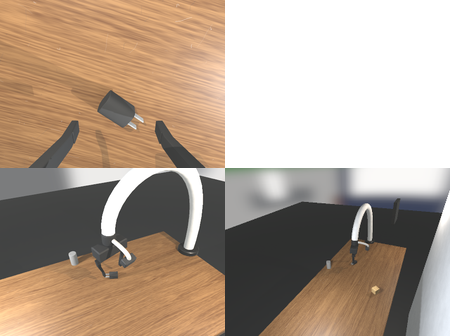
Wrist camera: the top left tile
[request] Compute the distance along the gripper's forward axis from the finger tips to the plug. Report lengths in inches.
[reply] 0.5 in
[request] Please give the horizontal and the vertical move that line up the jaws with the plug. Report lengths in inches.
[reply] right 0.1 in / up 0.4 in
